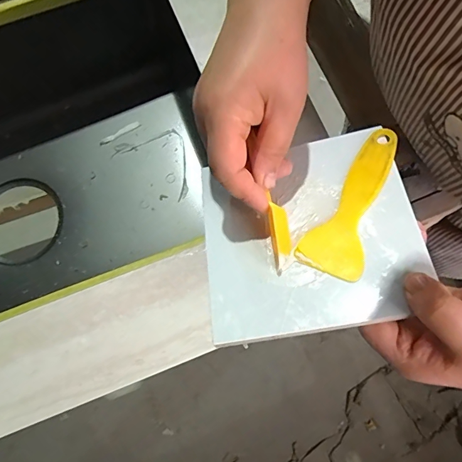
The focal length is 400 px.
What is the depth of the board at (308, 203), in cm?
29.6
